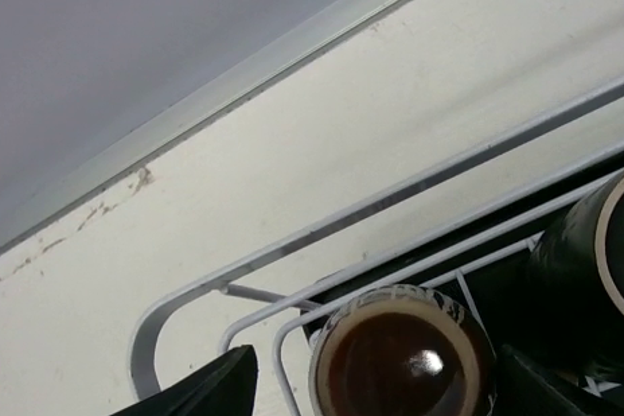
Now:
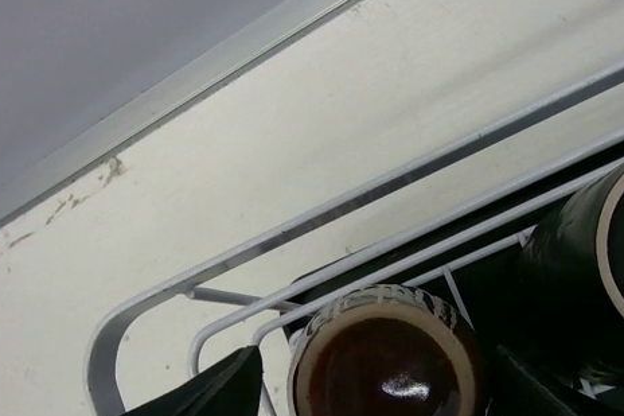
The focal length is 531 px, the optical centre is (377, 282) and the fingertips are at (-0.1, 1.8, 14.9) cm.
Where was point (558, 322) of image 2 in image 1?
[563, 320]
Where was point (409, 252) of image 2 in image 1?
[424, 255]
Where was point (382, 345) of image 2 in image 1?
[394, 337]
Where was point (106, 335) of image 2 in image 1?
[148, 327]
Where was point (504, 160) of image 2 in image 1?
[515, 169]
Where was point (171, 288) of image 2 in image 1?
[205, 285]
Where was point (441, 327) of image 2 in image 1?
[449, 322]
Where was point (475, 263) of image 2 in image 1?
[486, 267]
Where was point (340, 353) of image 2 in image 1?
[357, 344]
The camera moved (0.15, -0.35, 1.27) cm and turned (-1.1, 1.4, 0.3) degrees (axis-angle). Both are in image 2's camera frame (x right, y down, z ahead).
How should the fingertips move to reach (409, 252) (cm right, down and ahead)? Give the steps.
Match in image 1: (424, 255)
Lens distortion: small
Corrected for the turn = (424, 255) rotated by (1.1, -1.4, -0.3) degrees = (411, 245)
Parallax in y = 245 - 252 = -7 px, too small to triangulate
Depth by eye ~ 22.5 cm
Right of the camera = (x - centre x) * depth / focal length = (409 - 377) * 22.5 / 531 = 1.4 cm
Down from the camera = (y - centre y) * depth / focal length = (252 - 282) * 22.5 / 531 = -1.3 cm
From the fingertips = (right, down, depth) - fingertips = (1.4, -1.3, 22.5) - (-0.1, 1.8, 14.9) = (1.5, -3.1, 7.6) cm
Between the fingers? no
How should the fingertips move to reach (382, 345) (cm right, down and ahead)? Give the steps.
Match in image 1: (394, 337)
Lens distortion: small
Corrected for the turn = (394, 337) rotated by (1.1, -1.4, -0.3) degrees = (381, 327)
Parallax in y = 327 - 345 = -18 px
Pixels from centre = 327 - 282 = 45 px
Depth = (focal length * move down - pixels from centre * move ahead) / parallax = (531 * (-0.35) - 45 * 1.27) / (-18) = (-185.85 - 57.15) / (-18) = -243 / (-18) = 13.5 cm
Right of the camera = (x - centre x) * depth / focal length = (382 - 377) * 13.5 / 531 = 0.1 cm
Down from the camera = (y - centre y) * depth / focal length = (345 - 282) * 13.5 / 531 = 1.6 cm
From the fingertips = (right, down, depth) - fingertips = (0.1, 1.6, 13.5) - (-0.1, 1.8, 14.9) = (0.2, -0.2, -1.4) cm
Between the fingers? maybe
